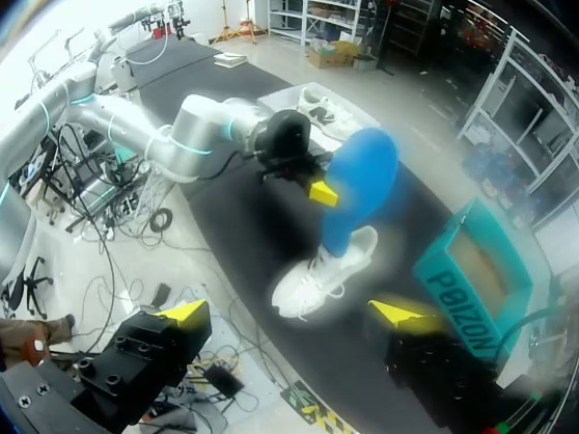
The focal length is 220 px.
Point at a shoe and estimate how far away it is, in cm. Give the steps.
Position in the image: (314, 279)
Endpoints: (278, 310), (377, 238)
Size in the image = √((377 - 278)² + (310 - 238)²) = 122 px
True size ≈ 26.6 cm
Distance = focal length × true size / size in the image = 220 × 26.6 / 122 = 48.0 cm
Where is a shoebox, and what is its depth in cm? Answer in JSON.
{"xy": [471, 269], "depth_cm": 52.3}
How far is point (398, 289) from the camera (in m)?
0.52
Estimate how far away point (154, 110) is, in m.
0.87
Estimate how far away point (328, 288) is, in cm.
44.5
